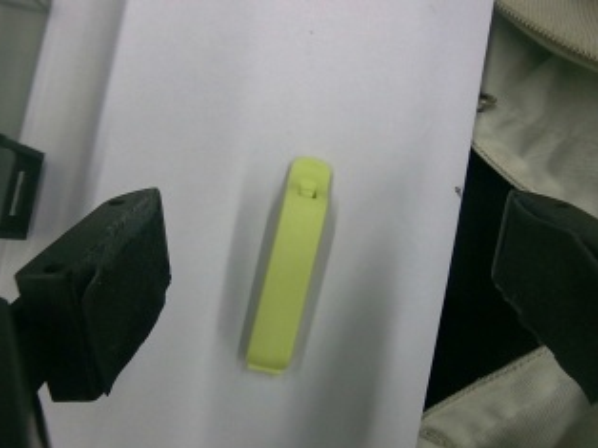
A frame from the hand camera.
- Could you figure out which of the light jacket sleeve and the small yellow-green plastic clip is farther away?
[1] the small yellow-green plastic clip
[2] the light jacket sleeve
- 2
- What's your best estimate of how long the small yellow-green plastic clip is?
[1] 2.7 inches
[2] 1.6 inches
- 1
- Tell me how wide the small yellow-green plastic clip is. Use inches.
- 0.5 inches
